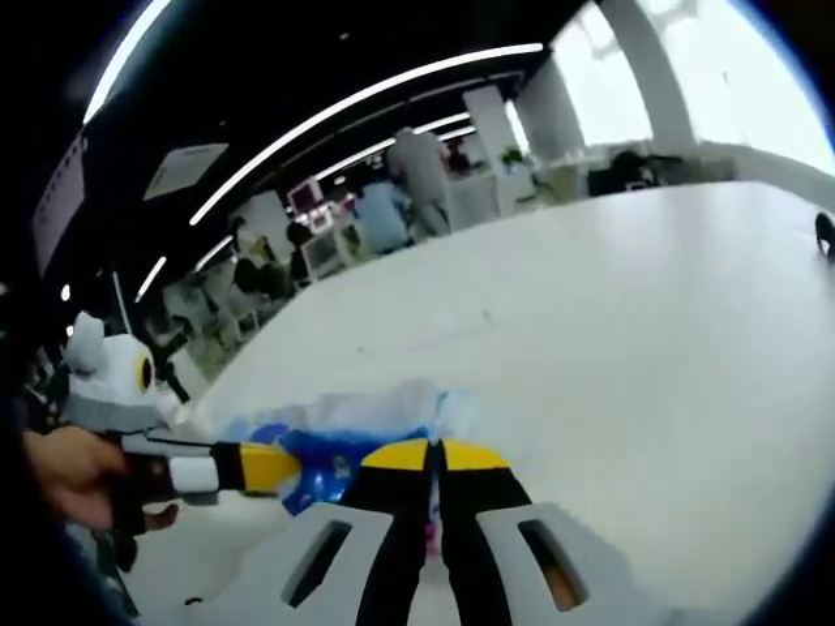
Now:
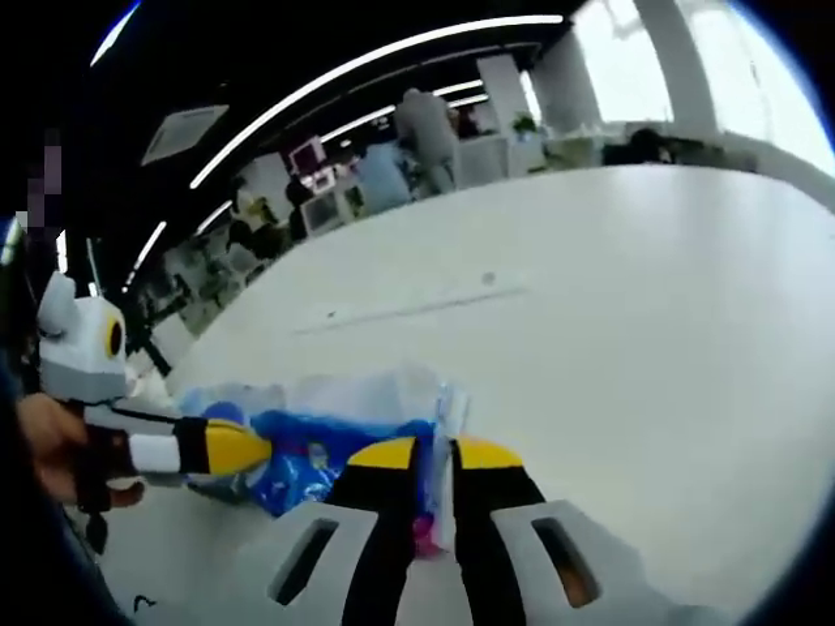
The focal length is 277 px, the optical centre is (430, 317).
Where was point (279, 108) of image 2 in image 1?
[276, 147]
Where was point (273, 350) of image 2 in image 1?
[307, 380]
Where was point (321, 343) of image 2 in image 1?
[353, 372]
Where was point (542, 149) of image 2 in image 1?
[530, 178]
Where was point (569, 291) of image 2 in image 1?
[546, 321]
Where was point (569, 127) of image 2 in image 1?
[554, 154]
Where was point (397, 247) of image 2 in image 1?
[405, 290]
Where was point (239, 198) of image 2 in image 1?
[239, 238]
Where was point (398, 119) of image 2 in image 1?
[392, 159]
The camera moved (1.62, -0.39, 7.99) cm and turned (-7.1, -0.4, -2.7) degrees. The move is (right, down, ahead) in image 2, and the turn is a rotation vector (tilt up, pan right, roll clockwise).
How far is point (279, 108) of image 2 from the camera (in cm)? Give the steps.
In image 1: (276, 147)
Lens distortion: too large to triangulate
Depth by eye ~ 271.1 cm
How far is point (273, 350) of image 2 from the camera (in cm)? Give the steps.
In image 1: (307, 380)
Lens distortion: too large to triangulate
Depth by eye ~ 32.1 cm
